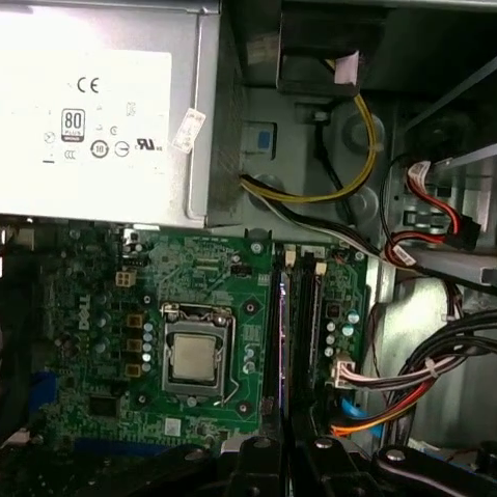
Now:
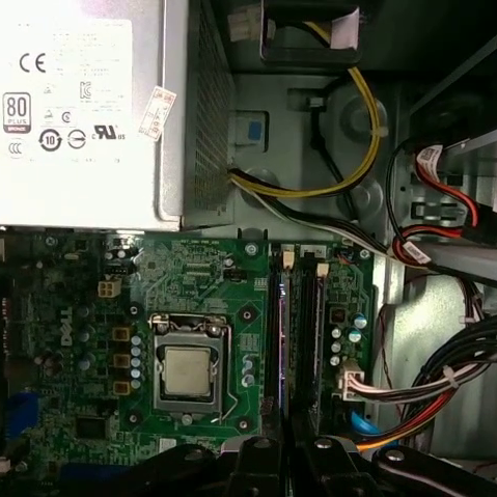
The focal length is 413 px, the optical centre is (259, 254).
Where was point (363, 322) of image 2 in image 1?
[356, 318]
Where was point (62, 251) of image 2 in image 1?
[84, 243]
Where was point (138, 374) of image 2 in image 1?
[149, 358]
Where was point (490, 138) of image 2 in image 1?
[470, 158]
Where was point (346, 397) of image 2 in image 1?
[337, 385]
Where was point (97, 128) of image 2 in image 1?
[139, 140]
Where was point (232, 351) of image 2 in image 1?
[236, 340]
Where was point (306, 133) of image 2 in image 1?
[310, 144]
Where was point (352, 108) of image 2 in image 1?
[353, 122]
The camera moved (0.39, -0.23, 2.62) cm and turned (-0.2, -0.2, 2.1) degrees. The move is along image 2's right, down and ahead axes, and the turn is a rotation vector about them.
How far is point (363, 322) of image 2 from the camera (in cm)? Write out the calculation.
Same point in image 1: (356, 318)
Lens distortion: small
With the camera's turn undone = (356, 318) rotated by (0.2, 0.2, -2.1) degrees = (360, 313)
Shift in y = 313 - 322 = -9 px, too small to triangulate
Estimated depth ≈ 26.0 cm
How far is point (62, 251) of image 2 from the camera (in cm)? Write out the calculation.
Same point in image 1: (84, 243)
Lens distortion: small
With the camera's turn undone = (84, 243) rotated by (0.2, 0.2, -2.1) degrees = (85, 248)
Shift in x = 85 - 62 = 23 px
Pixels from centre = 85 - 259 = -174 px
Depth = (focal length × move right - pixels from centre × move ahead) / shift = (413 × 0.39 - (-174) × 2.62) / 23 = (161.07 - (-455.88)) / 23 = 616.95 / 23 = 26.8 cm
